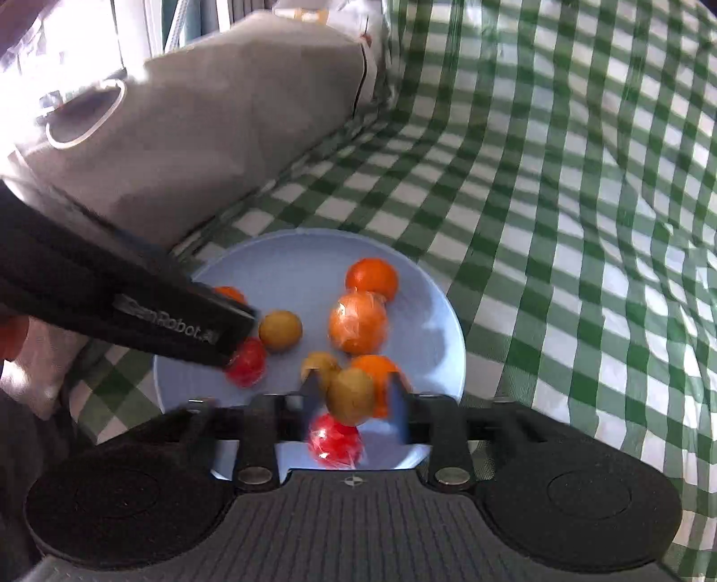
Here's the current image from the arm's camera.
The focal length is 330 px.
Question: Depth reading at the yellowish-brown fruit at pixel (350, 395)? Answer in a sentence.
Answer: The distance from the camera to the yellowish-brown fruit at pixel (350, 395) is 5.0 in.

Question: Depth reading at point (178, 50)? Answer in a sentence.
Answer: The distance from the camera to point (178, 50) is 8.5 in.

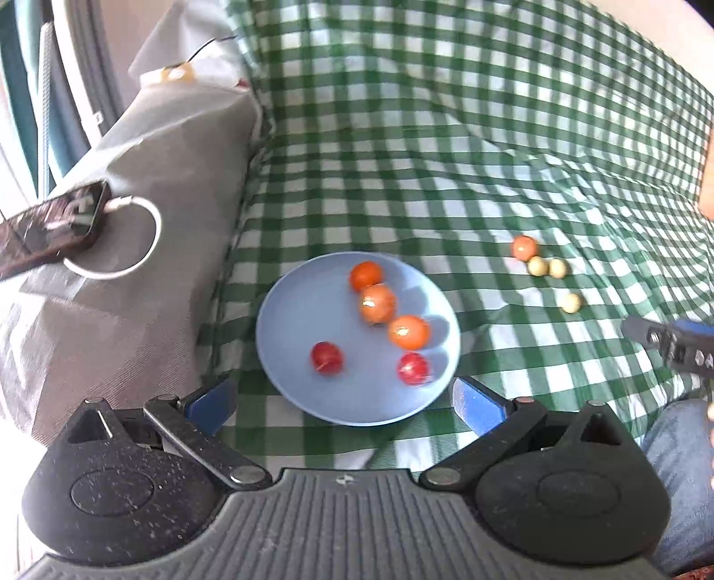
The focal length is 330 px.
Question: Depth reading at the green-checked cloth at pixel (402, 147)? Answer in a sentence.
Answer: The distance from the camera to the green-checked cloth at pixel (402, 147) is 21.7 in.

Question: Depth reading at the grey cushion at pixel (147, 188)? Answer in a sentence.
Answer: The distance from the camera to the grey cushion at pixel (147, 188) is 9.5 in.

